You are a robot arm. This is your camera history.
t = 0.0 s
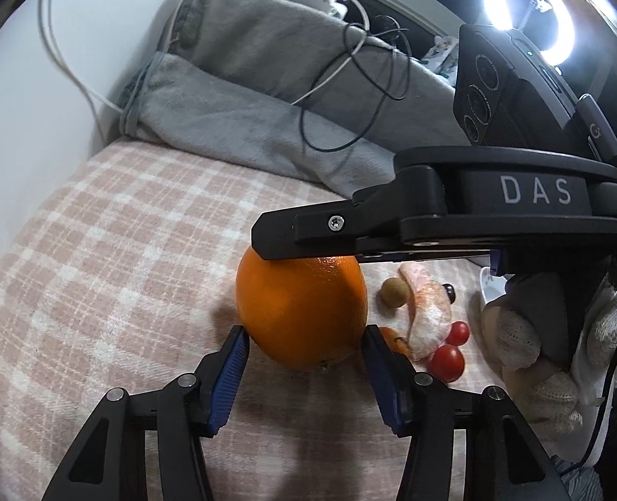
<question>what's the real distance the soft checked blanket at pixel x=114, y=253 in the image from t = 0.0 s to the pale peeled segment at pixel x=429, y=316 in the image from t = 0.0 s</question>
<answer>~25.2 cm</answer>
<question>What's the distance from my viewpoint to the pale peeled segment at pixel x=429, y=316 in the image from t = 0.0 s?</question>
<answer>~20.4 cm</answer>
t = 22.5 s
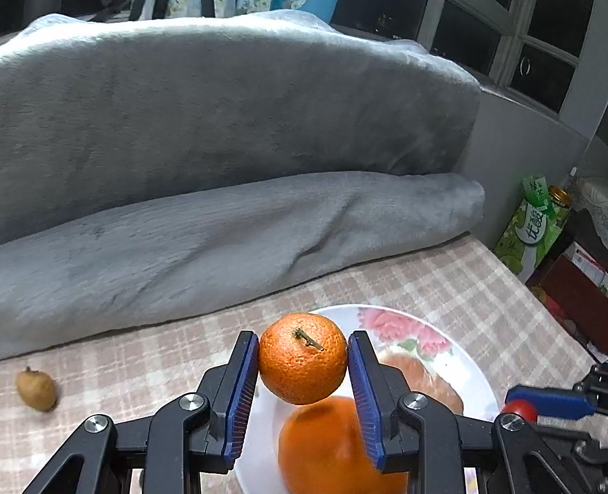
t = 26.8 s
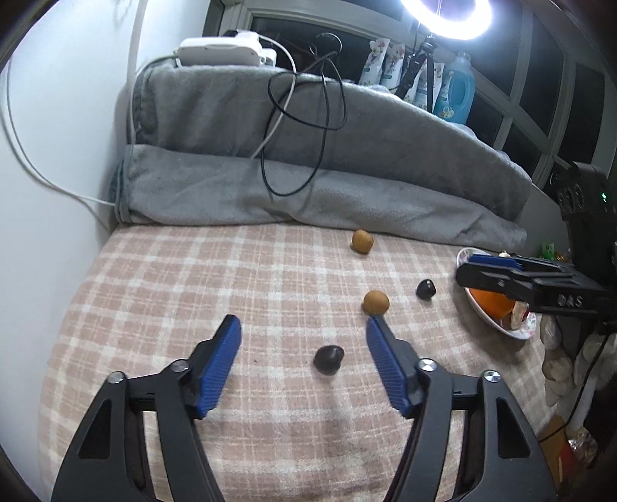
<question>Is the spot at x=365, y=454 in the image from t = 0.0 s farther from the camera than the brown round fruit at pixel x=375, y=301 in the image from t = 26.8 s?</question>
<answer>nope</answer>
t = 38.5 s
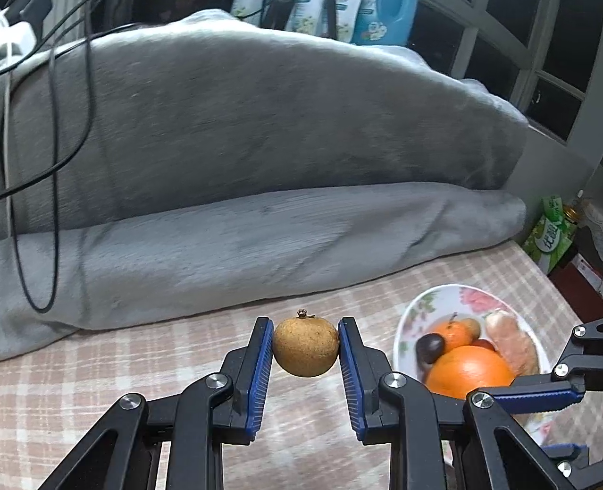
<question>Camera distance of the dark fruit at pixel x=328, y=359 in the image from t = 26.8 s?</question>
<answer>~17.3 cm</answer>
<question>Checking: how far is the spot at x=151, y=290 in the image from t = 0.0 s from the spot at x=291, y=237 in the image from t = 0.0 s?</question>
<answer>~10.3 cm</answer>
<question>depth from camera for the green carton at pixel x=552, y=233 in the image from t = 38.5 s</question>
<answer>~54.1 cm</answer>
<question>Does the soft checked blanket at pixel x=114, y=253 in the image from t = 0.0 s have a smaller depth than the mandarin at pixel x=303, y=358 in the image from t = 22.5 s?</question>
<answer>nope</answer>
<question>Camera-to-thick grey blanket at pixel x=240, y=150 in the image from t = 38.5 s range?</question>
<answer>~20.4 cm</answer>
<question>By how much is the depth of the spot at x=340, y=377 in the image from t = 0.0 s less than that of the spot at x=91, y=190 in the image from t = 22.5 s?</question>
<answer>4.3 cm</answer>
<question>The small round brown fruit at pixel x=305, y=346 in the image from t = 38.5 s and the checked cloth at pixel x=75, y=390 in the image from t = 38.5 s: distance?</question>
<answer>~18.1 cm</answer>
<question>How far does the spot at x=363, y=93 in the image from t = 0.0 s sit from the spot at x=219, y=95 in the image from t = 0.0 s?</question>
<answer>~17.0 cm</answer>
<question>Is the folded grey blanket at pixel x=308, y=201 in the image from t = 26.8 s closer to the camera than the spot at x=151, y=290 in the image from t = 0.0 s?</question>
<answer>nope</answer>
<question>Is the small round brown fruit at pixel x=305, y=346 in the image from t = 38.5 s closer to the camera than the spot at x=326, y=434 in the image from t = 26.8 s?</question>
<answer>yep</answer>
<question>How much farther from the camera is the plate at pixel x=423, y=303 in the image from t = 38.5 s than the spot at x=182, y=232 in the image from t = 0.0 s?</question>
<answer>5.2 cm</answer>
